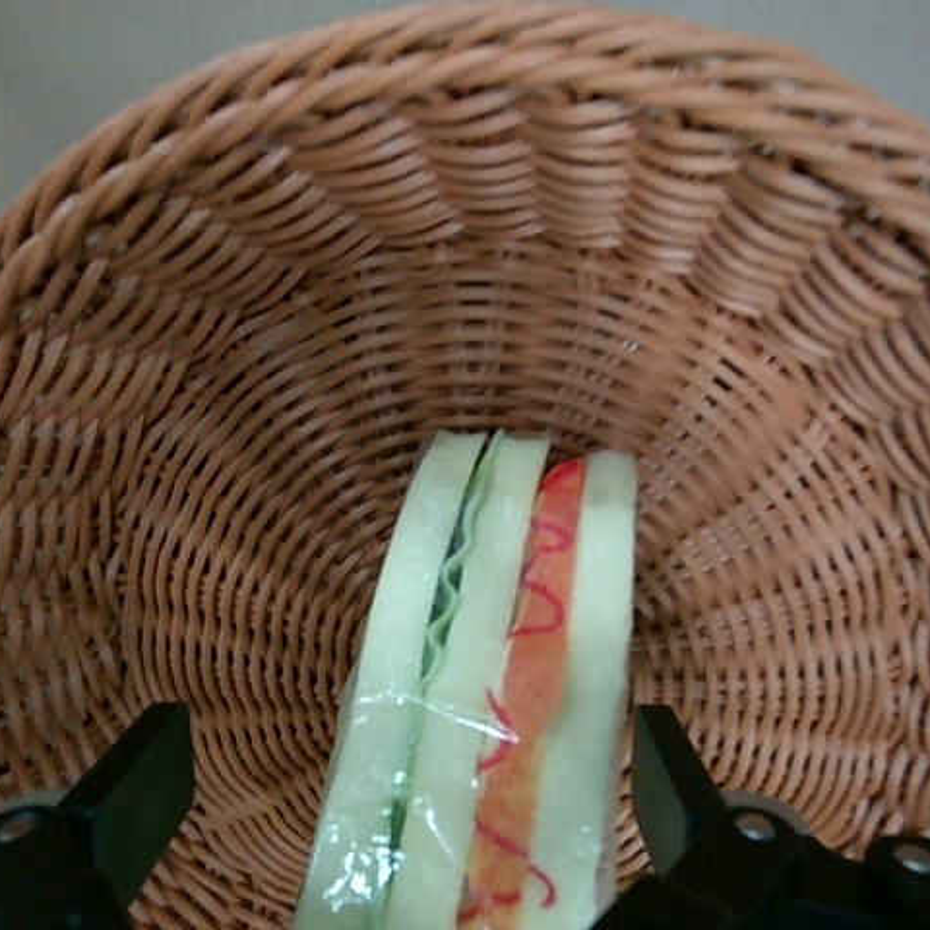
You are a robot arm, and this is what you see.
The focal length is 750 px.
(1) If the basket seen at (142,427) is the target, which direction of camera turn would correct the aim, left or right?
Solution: Left
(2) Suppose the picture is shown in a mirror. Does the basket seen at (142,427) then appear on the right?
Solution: Yes
